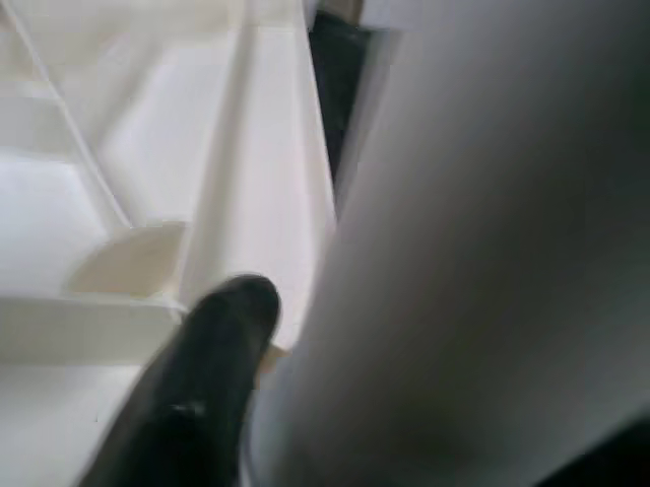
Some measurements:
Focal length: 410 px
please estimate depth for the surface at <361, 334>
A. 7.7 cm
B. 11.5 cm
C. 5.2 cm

C

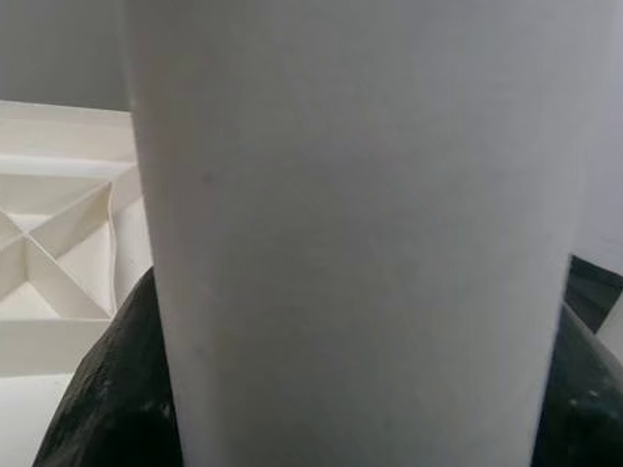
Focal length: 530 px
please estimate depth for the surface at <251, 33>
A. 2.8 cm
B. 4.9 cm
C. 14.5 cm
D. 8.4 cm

B

